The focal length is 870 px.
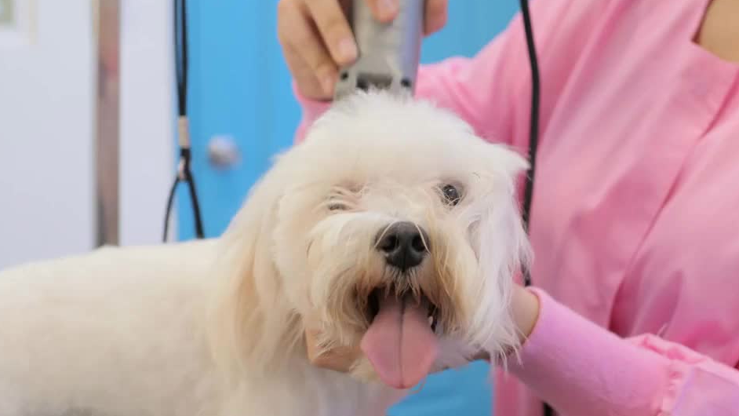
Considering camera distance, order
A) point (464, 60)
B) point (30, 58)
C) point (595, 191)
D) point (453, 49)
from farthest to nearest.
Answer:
point (453, 49) → point (30, 58) → point (464, 60) → point (595, 191)

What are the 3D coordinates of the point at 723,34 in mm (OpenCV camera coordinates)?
(380, -186, 935)

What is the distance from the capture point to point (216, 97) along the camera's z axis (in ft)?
6.78

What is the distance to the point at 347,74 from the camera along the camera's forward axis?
682 millimetres

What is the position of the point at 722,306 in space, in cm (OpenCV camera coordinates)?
(33, 9, 81)

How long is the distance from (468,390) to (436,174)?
1.87 meters

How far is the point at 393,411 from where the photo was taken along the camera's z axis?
93.7 inches

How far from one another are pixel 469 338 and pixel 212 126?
1.56 m

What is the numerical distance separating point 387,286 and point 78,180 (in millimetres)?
1423

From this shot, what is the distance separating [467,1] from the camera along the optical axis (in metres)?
2.32

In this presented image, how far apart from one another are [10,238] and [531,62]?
1323 millimetres

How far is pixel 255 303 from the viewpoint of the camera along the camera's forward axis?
2.36 feet

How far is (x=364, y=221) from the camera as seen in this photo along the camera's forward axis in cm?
57

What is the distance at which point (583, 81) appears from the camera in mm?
971

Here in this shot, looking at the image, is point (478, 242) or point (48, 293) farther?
point (48, 293)

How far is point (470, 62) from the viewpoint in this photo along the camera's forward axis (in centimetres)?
111

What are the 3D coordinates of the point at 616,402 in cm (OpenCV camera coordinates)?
(21, 17, 74)

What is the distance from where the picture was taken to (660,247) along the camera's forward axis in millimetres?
847

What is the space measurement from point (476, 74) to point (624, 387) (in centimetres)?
47

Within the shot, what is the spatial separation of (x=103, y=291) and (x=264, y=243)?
0.64ft

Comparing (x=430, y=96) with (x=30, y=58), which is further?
(x=30, y=58)

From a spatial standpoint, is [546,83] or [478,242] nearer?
[478,242]

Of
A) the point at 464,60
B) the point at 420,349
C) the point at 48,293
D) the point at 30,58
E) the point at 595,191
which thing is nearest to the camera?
the point at 420,349
